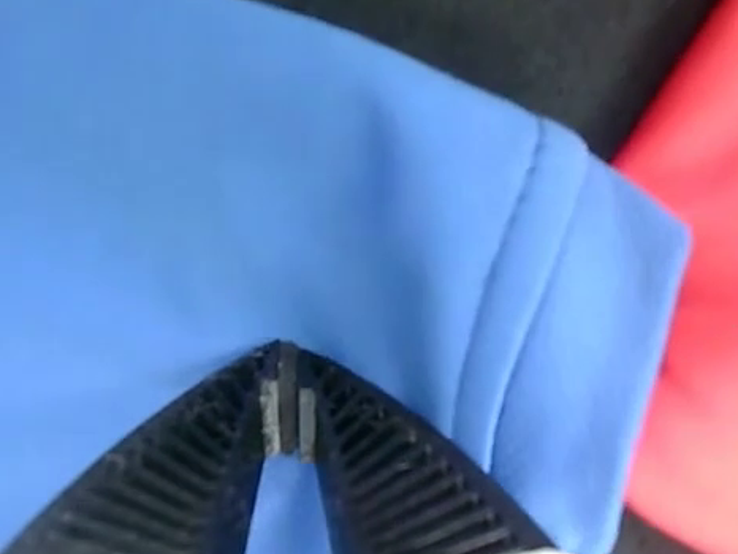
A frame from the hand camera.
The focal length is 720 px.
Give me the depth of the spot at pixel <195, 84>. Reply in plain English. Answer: Looking through the camera, the spot at pixel <195, 84> is about 11.9 cm away.
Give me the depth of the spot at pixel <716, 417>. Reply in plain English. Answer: Looking through the camera, the spot at pixel <716, 417> is about 13.8 cm away.
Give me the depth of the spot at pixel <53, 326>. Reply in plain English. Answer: Looking through the camera, the spot at pixel <53, 326> is about 12.7 cm away.
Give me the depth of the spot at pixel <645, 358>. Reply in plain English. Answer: Looking through the camera, the spot at pixel <645, 358> is about 12.8 cm away.
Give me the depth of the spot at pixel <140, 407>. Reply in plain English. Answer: Looking through the camera, the spot at pixel <140, 407> is about 13.2 cm away.
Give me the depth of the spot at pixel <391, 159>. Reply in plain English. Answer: Looking through the camera, the spot at pixel <391, 159> is about 12.1 cm away.
